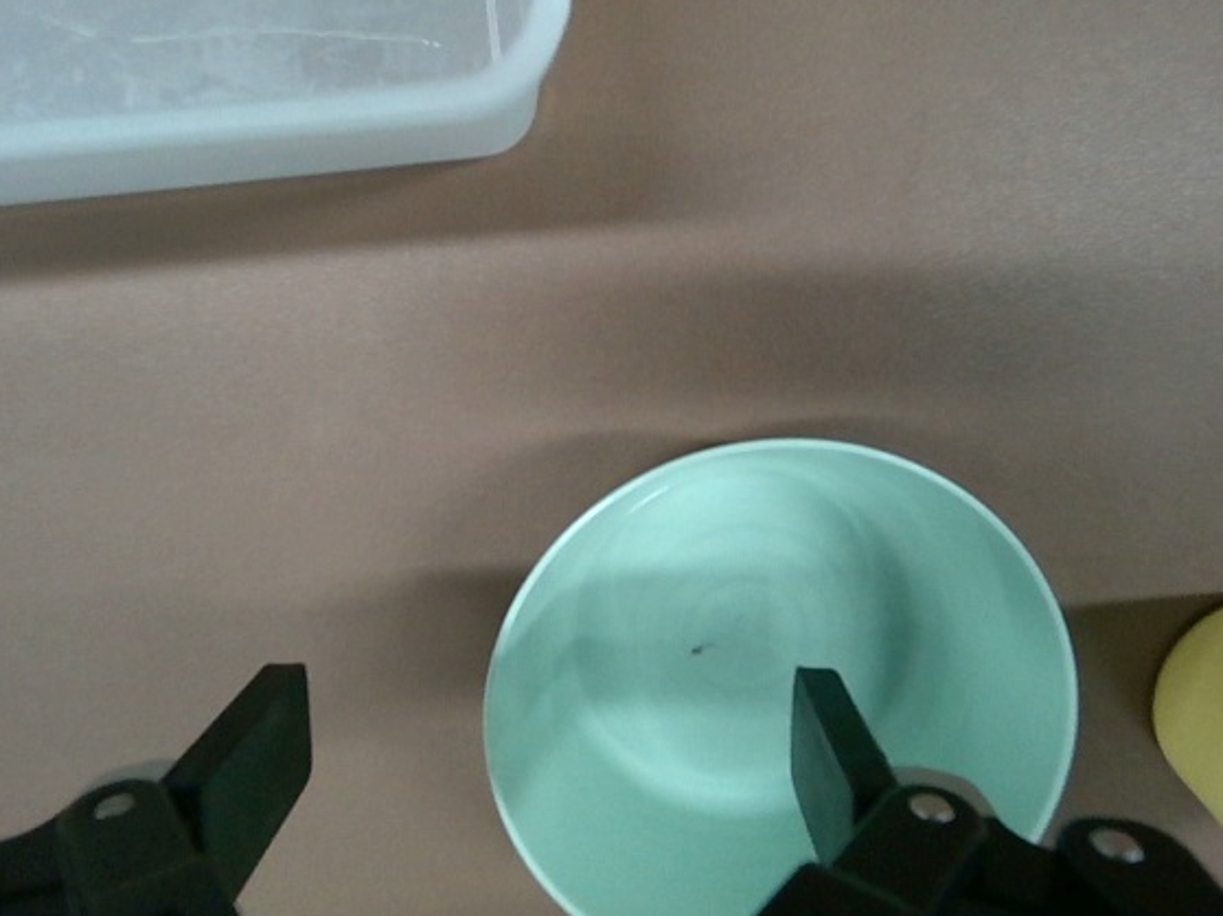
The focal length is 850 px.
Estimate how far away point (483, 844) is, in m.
0.22
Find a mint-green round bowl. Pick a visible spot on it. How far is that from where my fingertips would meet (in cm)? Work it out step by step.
Where the fingertips would meet: at (549, 720), depth ≈ 16.4 cm
Mint-green round bowl: at (755, 559), depth ≈ 20.7 cm
Forward = object depth − fingertip depth = 20.7 − 16.4 = 4.3 cm
Right of the fingertips ≈ 4.7 cm
Down from the fingertips ≈ -2.3 cm
Total distance = √(forward² + right² + down²) = √(4.3² + 4.7² + (-2.3)²) = 6.8 cm
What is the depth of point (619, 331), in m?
0.20
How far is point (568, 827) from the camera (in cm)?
18.7
